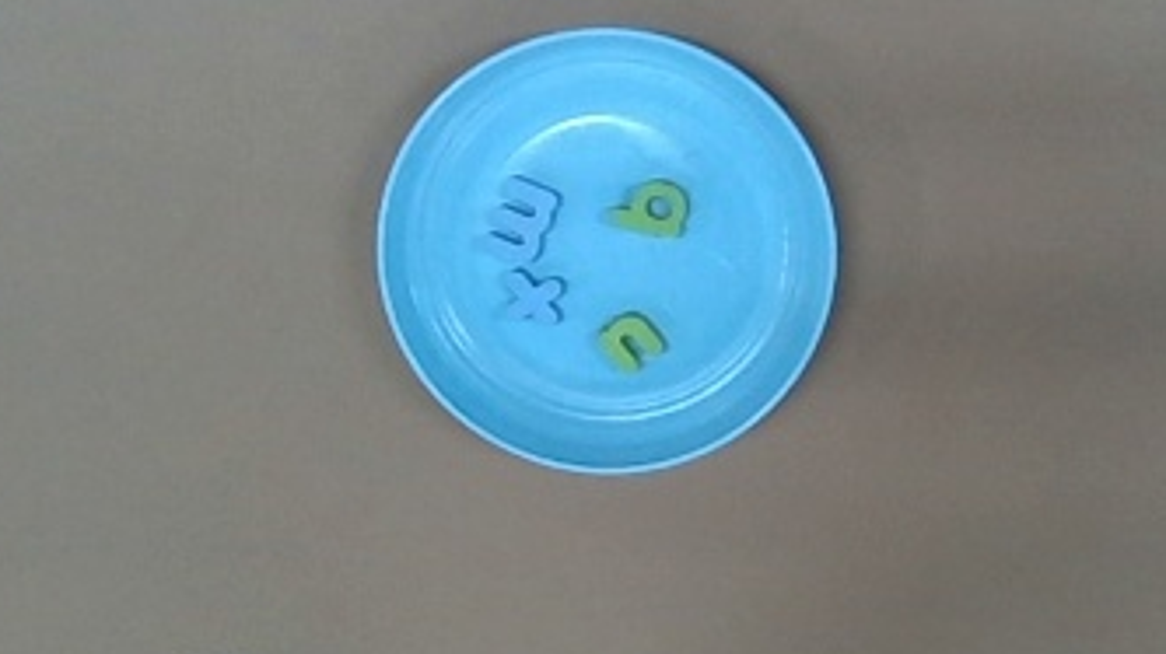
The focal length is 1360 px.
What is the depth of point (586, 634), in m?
0.656
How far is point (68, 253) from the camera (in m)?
0.611
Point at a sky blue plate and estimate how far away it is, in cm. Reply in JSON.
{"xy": [611, 253], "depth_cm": 61.1}
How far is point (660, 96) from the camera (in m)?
0.596
